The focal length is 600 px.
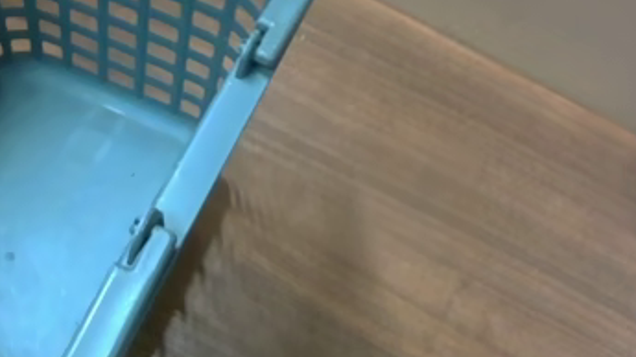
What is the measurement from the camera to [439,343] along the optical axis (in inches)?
20.21

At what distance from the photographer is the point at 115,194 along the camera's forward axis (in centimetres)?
49.8

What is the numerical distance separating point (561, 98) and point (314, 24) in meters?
0.29

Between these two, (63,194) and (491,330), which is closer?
(63,194)

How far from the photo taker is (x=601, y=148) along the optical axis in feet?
2.26

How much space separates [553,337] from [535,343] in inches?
0.77

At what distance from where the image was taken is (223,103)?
23.7 centimetres

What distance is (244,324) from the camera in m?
0.48

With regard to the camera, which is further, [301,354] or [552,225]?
[552,225]

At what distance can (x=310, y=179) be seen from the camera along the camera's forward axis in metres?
0.57

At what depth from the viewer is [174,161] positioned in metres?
0.53

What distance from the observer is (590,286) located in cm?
58.4

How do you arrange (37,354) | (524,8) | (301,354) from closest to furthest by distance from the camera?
1. (37,354)
2. (301,354)
3. (524,8)

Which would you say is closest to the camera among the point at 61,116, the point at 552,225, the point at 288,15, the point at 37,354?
the point at 288,15

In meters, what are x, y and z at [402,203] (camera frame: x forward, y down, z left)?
(0.584, 0.025, -0.079)

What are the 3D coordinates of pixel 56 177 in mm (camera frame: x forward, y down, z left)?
(493, -1, 225)

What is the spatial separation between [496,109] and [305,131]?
0.729ft

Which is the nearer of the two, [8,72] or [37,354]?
[37,354]

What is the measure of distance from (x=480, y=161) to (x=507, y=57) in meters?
0.15

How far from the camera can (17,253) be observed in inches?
17.70

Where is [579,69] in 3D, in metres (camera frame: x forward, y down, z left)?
(0.692, -0.116, -0.278)

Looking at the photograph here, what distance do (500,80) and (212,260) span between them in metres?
0.40

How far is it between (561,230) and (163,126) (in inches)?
15.63
